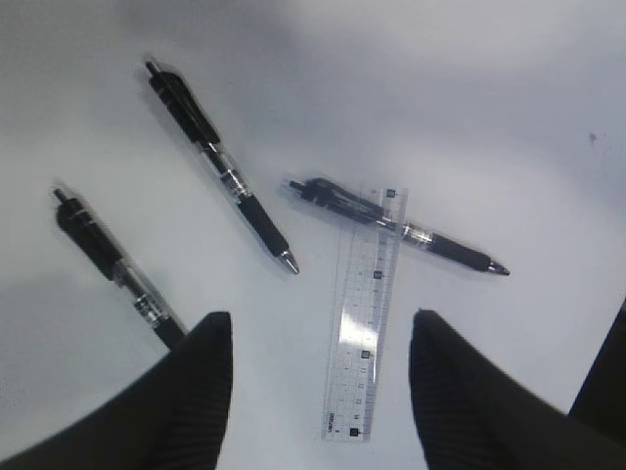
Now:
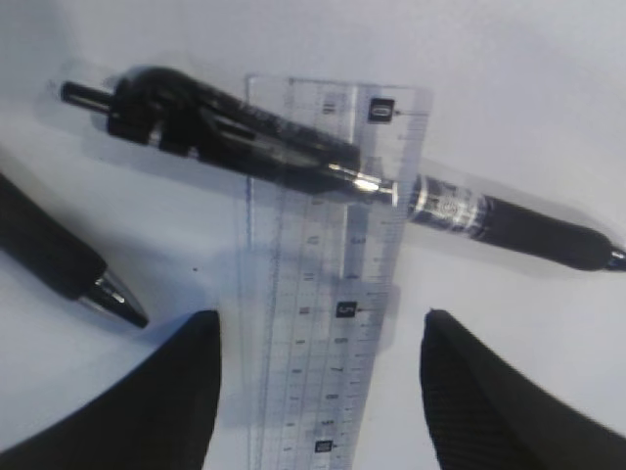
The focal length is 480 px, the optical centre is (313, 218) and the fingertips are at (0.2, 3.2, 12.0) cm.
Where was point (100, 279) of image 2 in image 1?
[285, 251]
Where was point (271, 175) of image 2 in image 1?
[351, 216]
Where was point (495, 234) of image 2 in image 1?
[436, 248]
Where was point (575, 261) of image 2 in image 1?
[473, 266]
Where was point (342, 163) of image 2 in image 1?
[377, 212]
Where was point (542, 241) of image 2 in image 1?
[457, 254]
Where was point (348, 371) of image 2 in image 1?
[378, 309]
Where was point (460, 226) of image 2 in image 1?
[421, 242]
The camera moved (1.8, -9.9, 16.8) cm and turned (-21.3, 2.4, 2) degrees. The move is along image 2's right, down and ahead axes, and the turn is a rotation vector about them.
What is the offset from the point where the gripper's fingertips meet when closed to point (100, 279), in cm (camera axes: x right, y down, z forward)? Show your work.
Match in image 1: (285, 251)
Lens distortion: small
Corrected for the turn = (285, 251) rotated by (21.3, -2.4, -2) degrees = (261, 69)
Disparity in y = 69 − 279 = -210 px
Pixels from centre = 69 − 218 = -149 px
Depth = (focal length × move down − pixels from centre × move ahead) ÷ disparity = (480 × (-9.9) − (-149) × 16.8) ÷ (-210) = (-4752 − (-2503.2)) ÷ (-210) = -2248.8 ÷ (-210) = 10.7 cm
Right of the camera = (x − centre x) × depth ÷ focal length = (100 − 313) × 10.7 ÷ 480 = -4.7 cm
Down from the camera = (y − centre y) × depth ÷ focal length = (279 − 218) × 10.7 ÷ 480 = 1.4 cm
Offset = (right, down, depth) − fingertips = (-4.7, 1.4, 10.7) − (0.2, 3.2, 12.0) = (-4.9, -1.8, -1.3) cm
Is that point where the fingertips would close? no
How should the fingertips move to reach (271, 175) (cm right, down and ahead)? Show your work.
Match in image 1: (351, 216)
Lens distortion: small
Corrected for the turn = (351, 216) rotated by (21.3, -2.4, -2) degrees = (329, 28)
Disparity in y = 28 − 175 = -147 px
Pixels from centre = 28 − 218 = -190 px
Depth = (focal length × move down − pixels from centre × move ahead) ÷ disparity = (480 × (-9.9) − (-190) × 16.8) ÷ (-147) = (-4752 − (-3192)) ÷ (-147) = -1560 ÷ (-147) = 10.6 cm
Right of the camera = (x − centre x) × depth ÷ focal length = (271 − 313) × 10.6 ÷ 480 = -0.9 cm
Down from the camera = (y − centre y) × depth ÷ focal length = (175 − 218) × 10.6 ÷ 480 = -0.9 cm
Offset = (right, down, depth) − fingertips = (-0.9, -0.9, 10.6) − (0.2, 3.2, 12.0) = (-1.1, -4.1, -1.4) cm
Is that point where the fingertips would close? no
